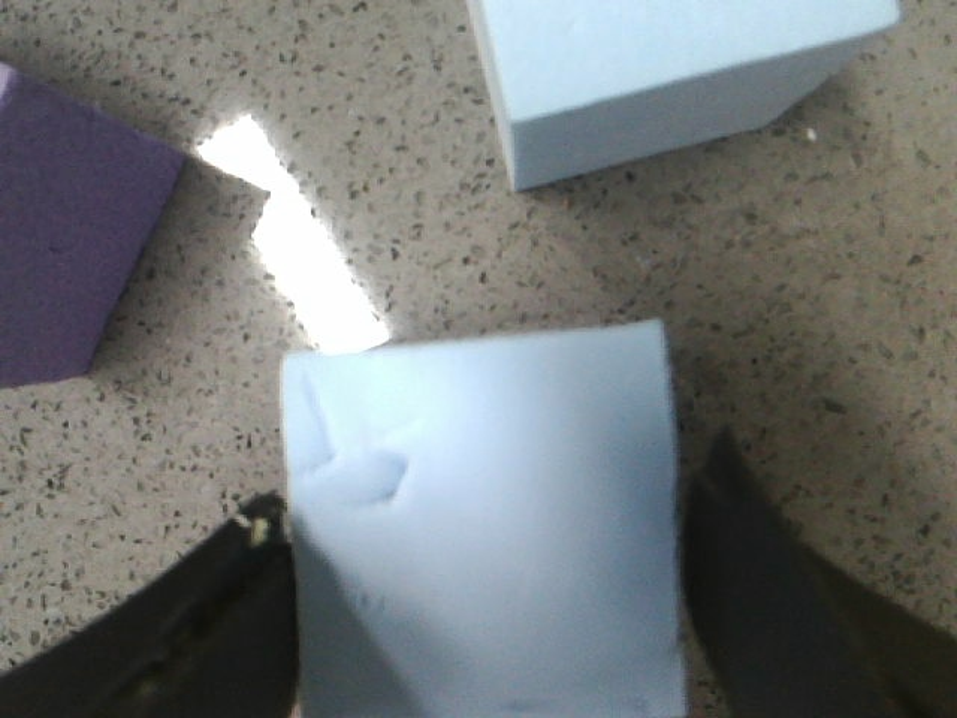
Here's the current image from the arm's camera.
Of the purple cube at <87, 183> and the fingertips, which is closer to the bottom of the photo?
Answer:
the fingertips
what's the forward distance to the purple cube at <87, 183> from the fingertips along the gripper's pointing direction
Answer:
0.048 m
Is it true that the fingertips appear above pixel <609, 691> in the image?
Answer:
yes
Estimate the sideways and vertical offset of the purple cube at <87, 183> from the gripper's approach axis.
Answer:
0.078 m left; 0.049 m up
